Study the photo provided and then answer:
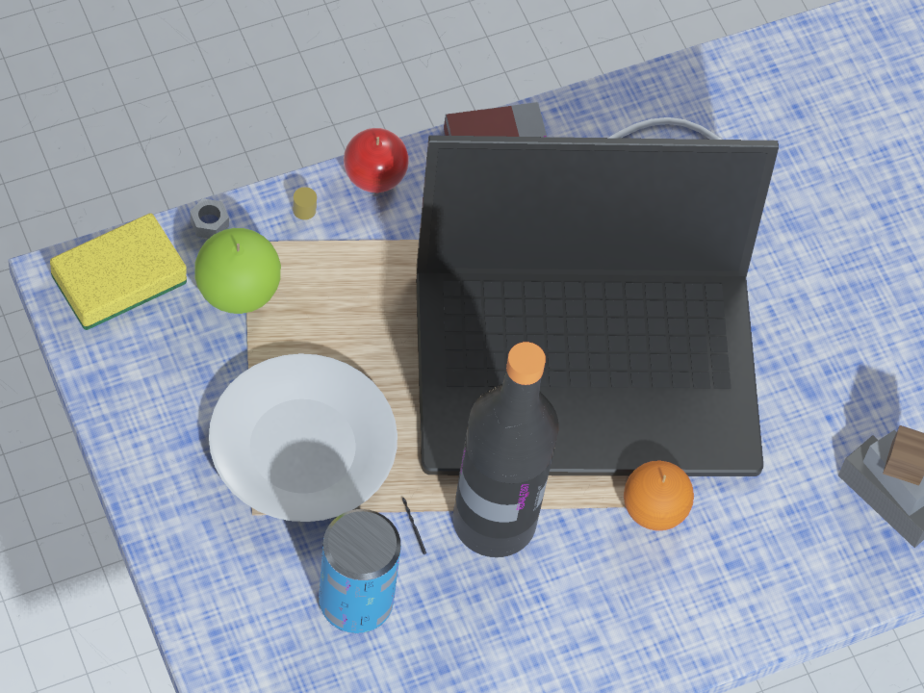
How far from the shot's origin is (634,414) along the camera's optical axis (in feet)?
8.514

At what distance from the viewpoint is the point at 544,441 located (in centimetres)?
236.4

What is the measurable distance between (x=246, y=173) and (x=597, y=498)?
1.038 meters

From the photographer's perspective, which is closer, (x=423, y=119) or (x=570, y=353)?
(x=570, y=353)

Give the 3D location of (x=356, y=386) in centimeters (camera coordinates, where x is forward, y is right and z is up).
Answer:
(258.1, -9.6, -3.6)

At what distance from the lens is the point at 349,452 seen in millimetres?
2563

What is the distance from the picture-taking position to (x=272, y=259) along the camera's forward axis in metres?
2.590

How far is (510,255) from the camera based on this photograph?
2.634 metres

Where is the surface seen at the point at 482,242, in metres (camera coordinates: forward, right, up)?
(2.616, 0.019, 0.096)

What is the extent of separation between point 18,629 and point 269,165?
2.215ft

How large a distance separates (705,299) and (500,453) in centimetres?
38.2

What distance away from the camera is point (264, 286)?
101.68 inches

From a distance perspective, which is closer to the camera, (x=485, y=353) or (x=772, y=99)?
(x=485, y=353)

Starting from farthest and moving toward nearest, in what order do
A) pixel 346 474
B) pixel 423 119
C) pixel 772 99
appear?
pixel 423 119, pixel 772 99, pixel 346 474

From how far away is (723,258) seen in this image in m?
2.651

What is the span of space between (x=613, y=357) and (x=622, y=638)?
27.5 cm

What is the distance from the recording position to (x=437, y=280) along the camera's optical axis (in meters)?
2.648
